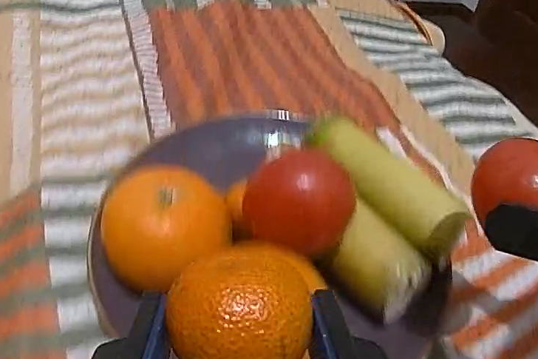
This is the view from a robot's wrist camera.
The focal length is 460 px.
(1) To stop the red tomato near (299, 199) from being pushed sideways into the large orange near (164, 219), which side of the red tomato near (299, 199) should a stopper go on, right or left, as the camera sees it?
(a) left
(b) right
Solution: (a) left
(2) Numbering them 1 and 2 from the left in this photo, which gets number 1, the red tomato near (299, 199) or the large orange near (164, 219)?
(a) the red tomato
(b) the large orange
Solution: (b) the large orange
